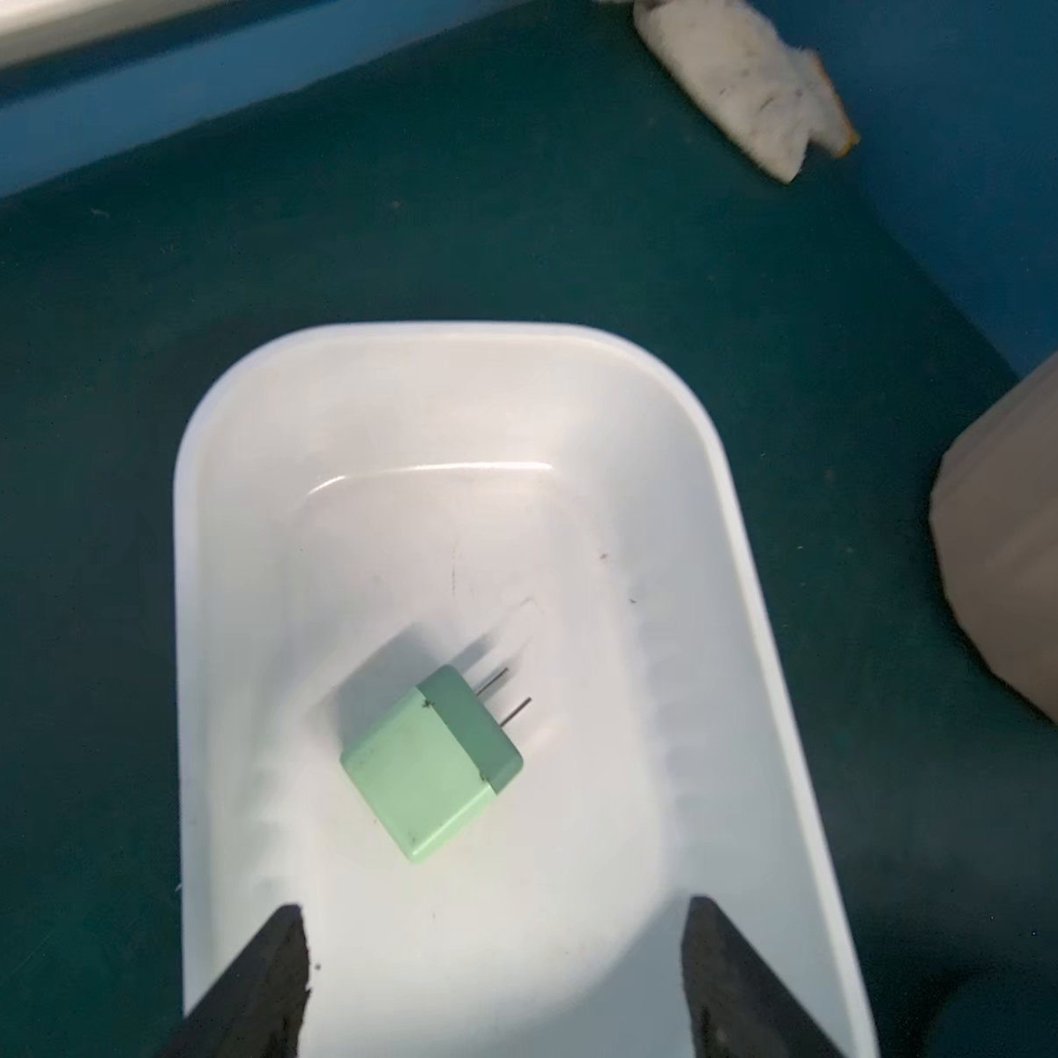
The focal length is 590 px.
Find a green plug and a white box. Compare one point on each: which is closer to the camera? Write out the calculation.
Green plug: at (429, 778), depth ≈ 18.1 cm
White box: at (209, 642), depth ≈ 15.0 cm
Comparison: 15.0 < 18.1
Closer to the camera: white box
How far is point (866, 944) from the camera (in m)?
0.22
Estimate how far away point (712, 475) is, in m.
0.19
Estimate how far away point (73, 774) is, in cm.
18.6
